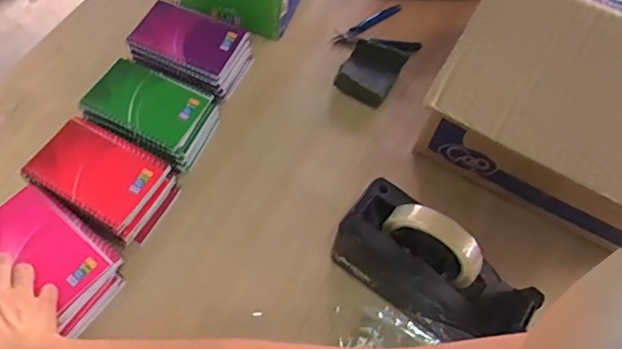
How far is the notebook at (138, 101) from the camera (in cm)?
63.9
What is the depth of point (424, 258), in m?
0.489
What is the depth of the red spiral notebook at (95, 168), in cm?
58.8
